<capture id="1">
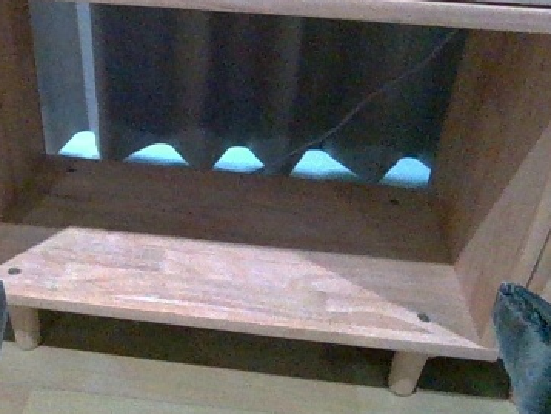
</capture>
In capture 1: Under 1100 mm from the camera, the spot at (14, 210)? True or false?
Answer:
True
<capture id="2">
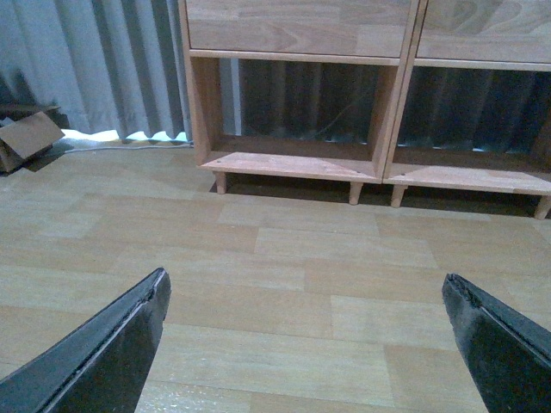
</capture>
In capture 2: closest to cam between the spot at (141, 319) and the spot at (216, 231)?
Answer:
The spot at (141, 319), I think.
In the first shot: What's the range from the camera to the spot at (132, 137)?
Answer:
Estimated at 918 mm.
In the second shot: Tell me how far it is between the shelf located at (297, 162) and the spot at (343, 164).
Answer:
It comes to 159 mm.
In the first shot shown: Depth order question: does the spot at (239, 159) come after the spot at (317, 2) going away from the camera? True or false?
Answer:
True
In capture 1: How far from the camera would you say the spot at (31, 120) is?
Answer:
Close to 813 mm.
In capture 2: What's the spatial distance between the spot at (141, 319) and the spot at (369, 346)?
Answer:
It's about 712 mm.
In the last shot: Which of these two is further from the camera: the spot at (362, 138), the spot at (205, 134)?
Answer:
Looks like the spot at (362, 138).
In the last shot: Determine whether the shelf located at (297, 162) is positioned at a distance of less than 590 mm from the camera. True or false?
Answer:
False
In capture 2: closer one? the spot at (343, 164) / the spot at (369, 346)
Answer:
That's the spot at (369, 346).
